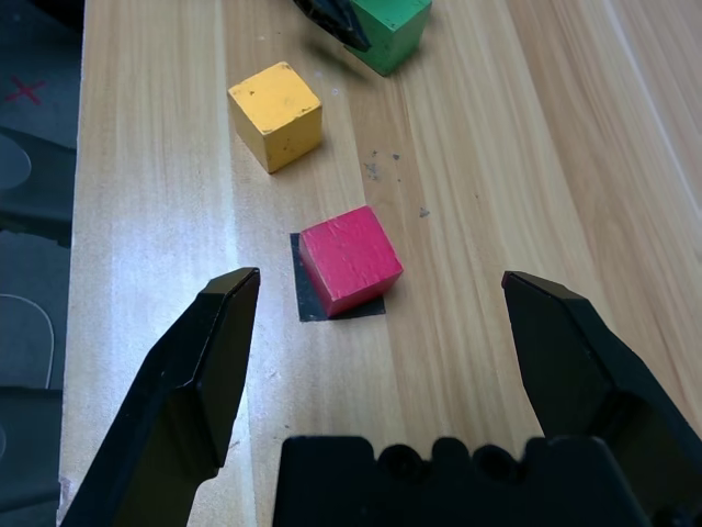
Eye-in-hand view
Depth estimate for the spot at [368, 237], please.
about 217 millimeters
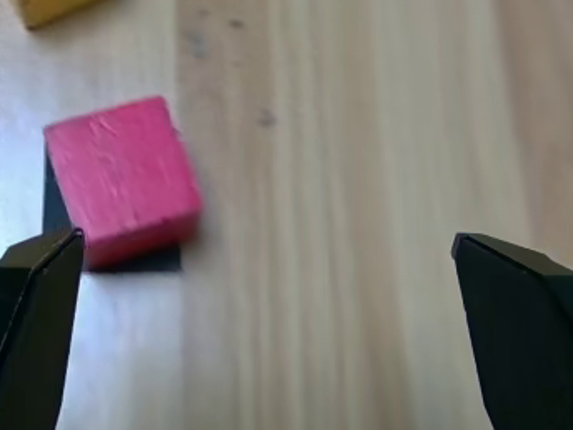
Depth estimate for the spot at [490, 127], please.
about 272 millimeters
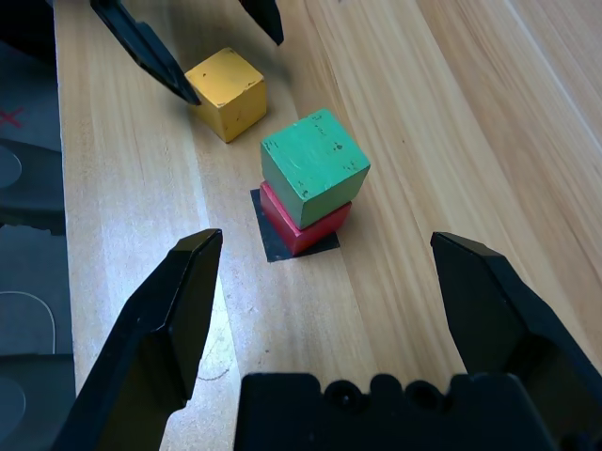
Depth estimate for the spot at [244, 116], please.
about 259 millimeters
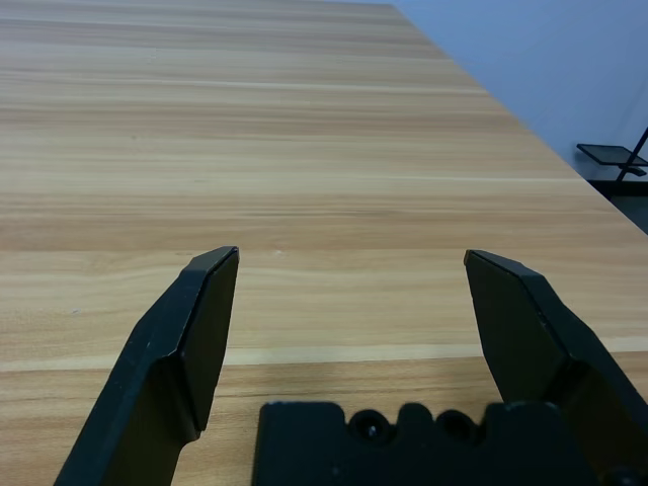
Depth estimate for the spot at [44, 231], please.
about 243 millimeters
